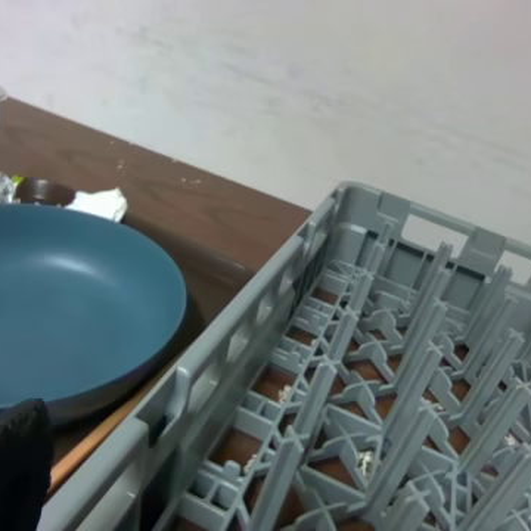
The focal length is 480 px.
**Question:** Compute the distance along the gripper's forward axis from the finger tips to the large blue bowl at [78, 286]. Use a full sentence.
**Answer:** For the fingertips to be even with the large blue bowl at [78, 286], the arm must advance 25 cm.

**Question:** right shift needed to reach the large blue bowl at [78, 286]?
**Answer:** No.

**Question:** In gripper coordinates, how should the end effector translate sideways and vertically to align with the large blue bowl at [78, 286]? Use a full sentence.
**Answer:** To center the large blue bowl at [78, 286] on the tool axis, the gripper moves 17 cm to the left and 10 cm down.

